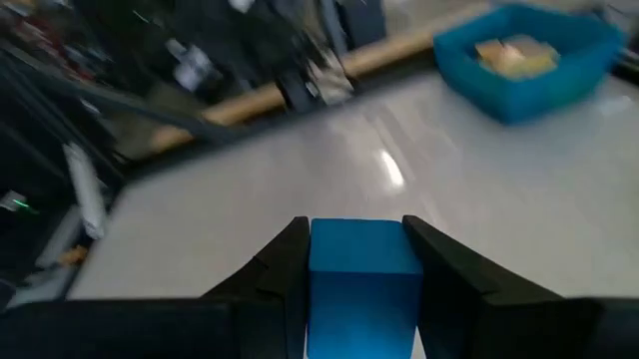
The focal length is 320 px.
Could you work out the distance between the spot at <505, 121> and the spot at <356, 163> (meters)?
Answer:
approx 0.178 m
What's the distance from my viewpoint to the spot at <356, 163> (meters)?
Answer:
About 0.416 m from the camera.
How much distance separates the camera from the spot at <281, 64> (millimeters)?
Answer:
The camera is 472 mm from the spot at <281, 64>.
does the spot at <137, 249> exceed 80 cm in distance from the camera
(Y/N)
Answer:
N
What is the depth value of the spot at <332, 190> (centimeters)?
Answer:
That's 39.3 cm.
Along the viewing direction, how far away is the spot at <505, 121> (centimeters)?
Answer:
37.0 cm.
